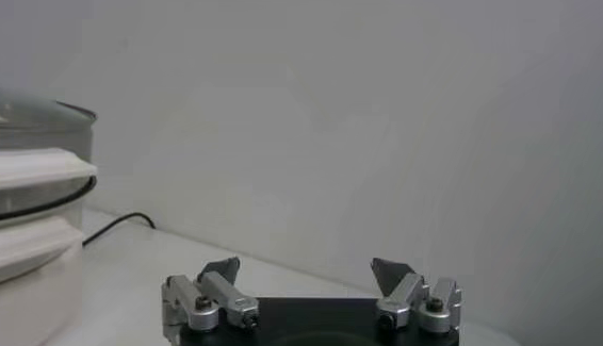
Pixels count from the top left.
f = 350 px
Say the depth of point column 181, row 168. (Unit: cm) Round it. The camera is 62 centimetres from point column 181, row 168.
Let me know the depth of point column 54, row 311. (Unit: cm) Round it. Estimated at 32 centimetres.
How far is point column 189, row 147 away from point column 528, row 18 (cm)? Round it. Straight line: 53 centimetres.
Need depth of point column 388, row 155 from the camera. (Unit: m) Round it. About 0.52 metres.
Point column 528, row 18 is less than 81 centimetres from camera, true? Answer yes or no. Yes.
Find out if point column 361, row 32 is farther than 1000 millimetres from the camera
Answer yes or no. No.
